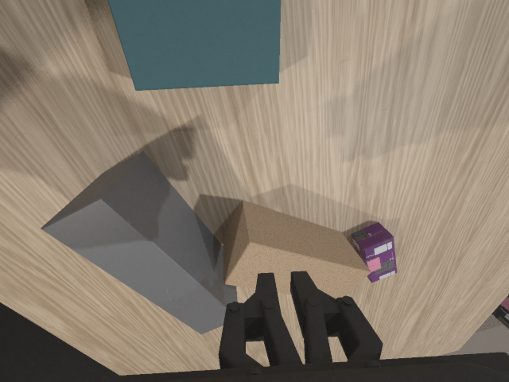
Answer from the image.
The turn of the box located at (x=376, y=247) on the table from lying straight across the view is 65 deg.
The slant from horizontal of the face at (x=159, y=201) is 90 deg.
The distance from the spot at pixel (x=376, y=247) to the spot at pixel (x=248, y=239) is 16.9 centimetres.
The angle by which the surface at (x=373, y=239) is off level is 89 deg.
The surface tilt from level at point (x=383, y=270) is 0 deg.
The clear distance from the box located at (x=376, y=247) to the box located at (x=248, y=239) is 1.5 centimetres.
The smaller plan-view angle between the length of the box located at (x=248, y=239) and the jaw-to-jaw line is 28 deg.
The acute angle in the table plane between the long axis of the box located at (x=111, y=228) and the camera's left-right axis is 65 deg.
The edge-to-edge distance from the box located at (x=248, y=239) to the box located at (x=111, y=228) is 0.7 centimetres.
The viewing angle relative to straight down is 32 deg.
